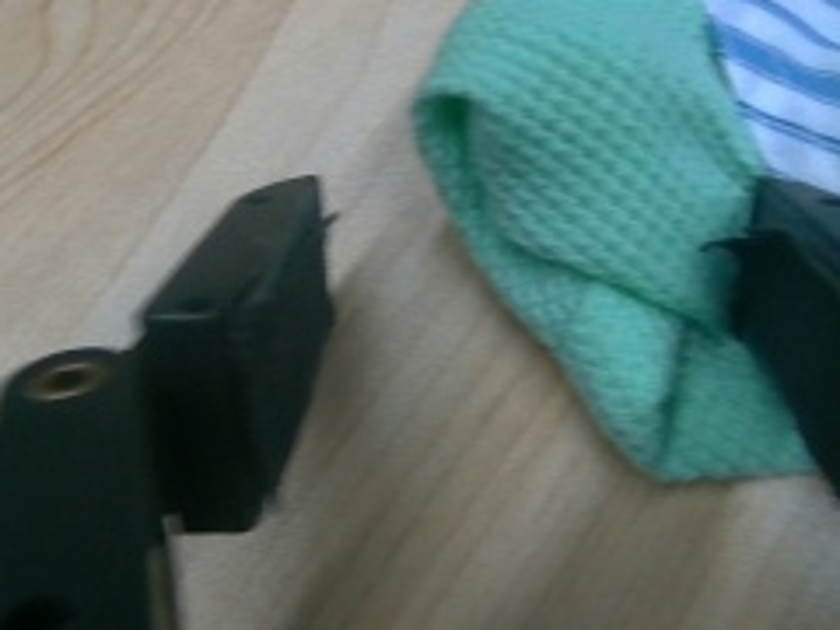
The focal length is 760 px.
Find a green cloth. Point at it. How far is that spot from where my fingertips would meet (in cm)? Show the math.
Where the fingertips would meet: at (551, 262), depth ≈ 11.2 cm
Green cloth: at (589, 152), depth ≈ 8.9 cm
Forward = object depth - fingertip depth = 8.9 - 11.2 = -2.3 cm
Right of the fingertips ≈ 0.3 cm
Down from the fingertips ≈ -1.3 cm
Distance = sqrt(forward^2 + right^2 + down^2) = sqrt((-2.3)^2 + 0.3^2 + (-1.3)^2) = 2.7 cm
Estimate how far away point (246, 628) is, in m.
0.09
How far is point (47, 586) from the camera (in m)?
0.05
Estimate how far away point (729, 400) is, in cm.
8.9
